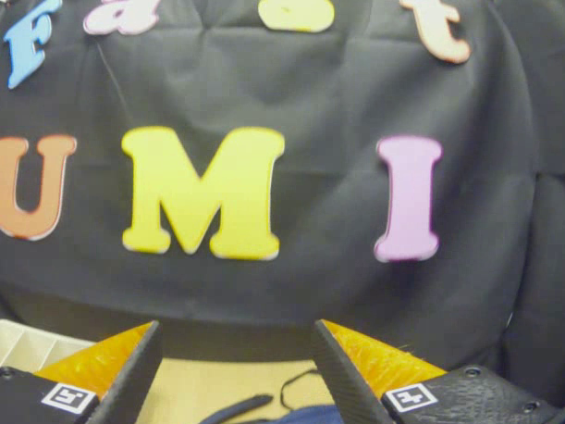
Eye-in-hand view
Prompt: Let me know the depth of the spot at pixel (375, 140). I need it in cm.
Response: 65.4

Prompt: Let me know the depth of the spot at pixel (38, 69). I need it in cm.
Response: 56.1

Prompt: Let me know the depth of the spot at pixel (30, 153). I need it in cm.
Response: 58.1

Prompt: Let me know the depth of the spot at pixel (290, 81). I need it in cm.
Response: 63.9

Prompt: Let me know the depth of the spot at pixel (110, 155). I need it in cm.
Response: 61.4

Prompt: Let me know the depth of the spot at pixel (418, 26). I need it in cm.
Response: 63.1

